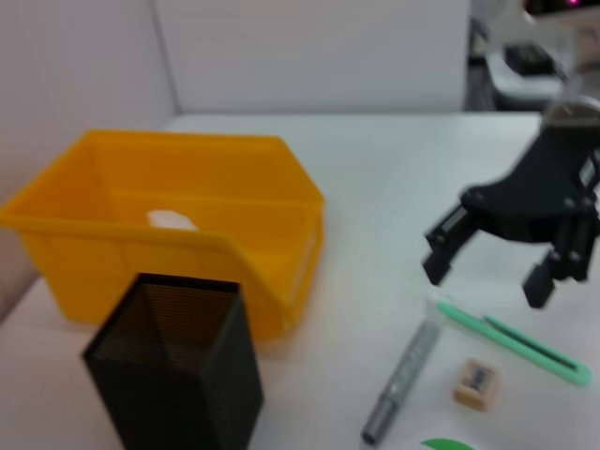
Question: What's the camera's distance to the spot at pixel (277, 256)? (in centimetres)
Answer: 52.3 cm.

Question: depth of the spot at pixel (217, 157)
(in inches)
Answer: 18.9 in.

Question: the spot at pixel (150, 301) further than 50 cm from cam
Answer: No.

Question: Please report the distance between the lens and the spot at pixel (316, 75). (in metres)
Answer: 0.748 m.

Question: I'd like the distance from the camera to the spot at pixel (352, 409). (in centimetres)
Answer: 39.3 cm.

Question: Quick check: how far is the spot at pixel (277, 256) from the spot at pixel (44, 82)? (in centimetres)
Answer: 27.6 cm.

